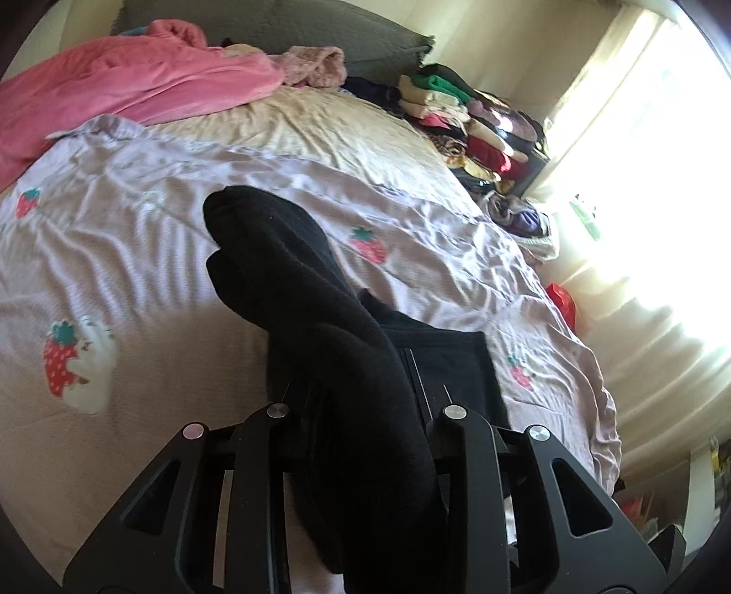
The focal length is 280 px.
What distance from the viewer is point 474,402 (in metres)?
0.277

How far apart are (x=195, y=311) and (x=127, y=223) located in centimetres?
14.9

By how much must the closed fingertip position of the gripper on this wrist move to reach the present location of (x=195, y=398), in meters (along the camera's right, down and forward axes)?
(-0.134, 0.050, 0.052)

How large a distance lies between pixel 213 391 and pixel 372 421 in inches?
6.98

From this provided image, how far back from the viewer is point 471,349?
0.323m

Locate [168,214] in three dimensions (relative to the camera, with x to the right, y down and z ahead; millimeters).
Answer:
(-229, -89, 262)

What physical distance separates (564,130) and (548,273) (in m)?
1.007

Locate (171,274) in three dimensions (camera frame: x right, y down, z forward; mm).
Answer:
(-190, -17, 230)

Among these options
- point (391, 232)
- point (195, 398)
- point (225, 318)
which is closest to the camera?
point (195, 398)

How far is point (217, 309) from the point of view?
23.8cm

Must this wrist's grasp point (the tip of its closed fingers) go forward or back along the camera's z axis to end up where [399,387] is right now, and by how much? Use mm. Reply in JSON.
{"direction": "back", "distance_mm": 48}

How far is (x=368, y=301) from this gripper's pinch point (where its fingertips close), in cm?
18.4

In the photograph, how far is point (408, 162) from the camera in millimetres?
816

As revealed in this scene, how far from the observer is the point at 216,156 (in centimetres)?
38.5

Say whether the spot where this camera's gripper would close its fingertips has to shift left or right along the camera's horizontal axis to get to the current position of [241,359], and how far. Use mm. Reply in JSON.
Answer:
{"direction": "left", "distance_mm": 106}

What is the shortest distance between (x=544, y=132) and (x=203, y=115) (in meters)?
2.120

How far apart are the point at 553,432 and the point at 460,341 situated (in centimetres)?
22.1

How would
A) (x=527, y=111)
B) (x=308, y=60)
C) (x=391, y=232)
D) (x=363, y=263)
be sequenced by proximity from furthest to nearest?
(x=527, y=111), (x=308, y=60), (x=391, y=232), (x=363, y=263)

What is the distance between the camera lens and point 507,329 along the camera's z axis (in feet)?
1.351

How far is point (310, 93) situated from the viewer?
1.032m

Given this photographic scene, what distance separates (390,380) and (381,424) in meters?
0.015

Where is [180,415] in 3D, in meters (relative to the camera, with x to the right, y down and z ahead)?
(-0.142, 0.096, 0.168)

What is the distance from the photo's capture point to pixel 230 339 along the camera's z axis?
0.227 m

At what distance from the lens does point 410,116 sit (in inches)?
54.36

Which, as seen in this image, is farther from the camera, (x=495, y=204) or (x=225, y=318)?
(x=495, y=204)

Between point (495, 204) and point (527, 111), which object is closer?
point (495, 204)

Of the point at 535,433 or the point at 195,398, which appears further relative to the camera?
the point at 195,398
